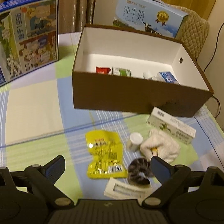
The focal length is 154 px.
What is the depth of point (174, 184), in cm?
7.4
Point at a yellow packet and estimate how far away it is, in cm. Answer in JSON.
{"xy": [104, 154], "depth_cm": 30.3}
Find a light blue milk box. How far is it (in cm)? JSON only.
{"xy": [149, 15], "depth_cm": 46.5}
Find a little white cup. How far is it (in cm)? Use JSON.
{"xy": [134, 141], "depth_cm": 29.5}
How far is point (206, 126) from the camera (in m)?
0.406
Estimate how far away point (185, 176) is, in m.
0.081
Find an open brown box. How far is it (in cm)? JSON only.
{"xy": [132, 93], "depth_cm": 32.3}
